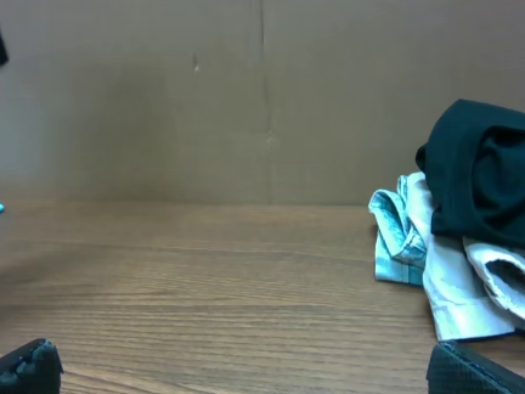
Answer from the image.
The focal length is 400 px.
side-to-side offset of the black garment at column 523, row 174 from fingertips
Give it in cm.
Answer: 23.5 centimeters to the right
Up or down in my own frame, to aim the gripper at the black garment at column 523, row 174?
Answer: down
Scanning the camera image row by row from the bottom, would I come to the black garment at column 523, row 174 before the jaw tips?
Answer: no
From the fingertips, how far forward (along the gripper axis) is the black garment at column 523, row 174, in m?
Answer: around 0.246 meters
